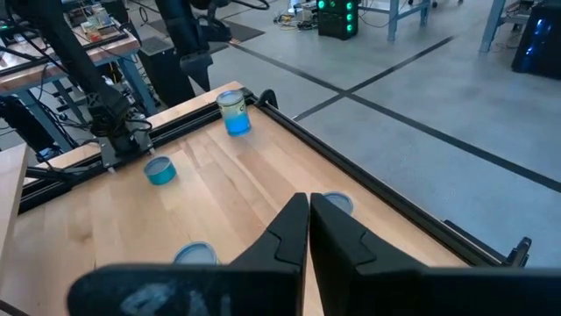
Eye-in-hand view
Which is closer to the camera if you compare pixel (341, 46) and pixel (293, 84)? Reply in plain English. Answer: That would be pixel (293, 84).
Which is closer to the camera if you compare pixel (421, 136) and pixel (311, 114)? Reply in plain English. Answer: That would be pixel (421, 136).
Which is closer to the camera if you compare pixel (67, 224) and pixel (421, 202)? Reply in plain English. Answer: That would be pixel (67, 224).
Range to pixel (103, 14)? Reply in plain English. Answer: Estimated at 1.98 m.
